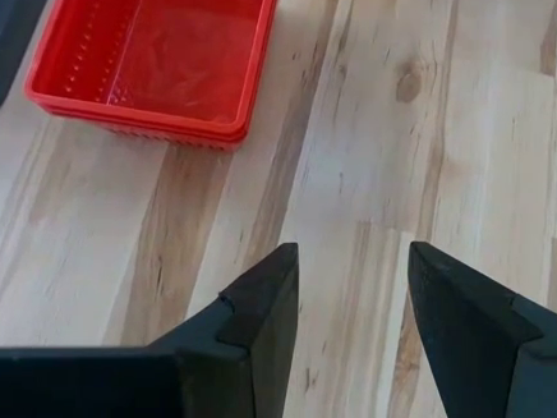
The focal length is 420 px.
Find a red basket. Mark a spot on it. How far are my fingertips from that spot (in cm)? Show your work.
Where the fingertips would meet: at (359, 264), depth ≈ 11.0 cm
Red basket: at (146, 67), depth ≈ 28.8 cm
Ahead = object depth - fingertip depth = 28.8 - 11.0 = 17.8 cm
Right of the fingertips ≈ -13.2 cm
Down from the fingertips ≈ -10.6 cm
Distance = √(ahead² + right² + down²) = √(17.8² + (-13.2)² + (-10.6)²) = 24.6 cm
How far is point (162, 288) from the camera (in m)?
0.26
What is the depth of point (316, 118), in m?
0.30
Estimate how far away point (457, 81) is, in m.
0.31
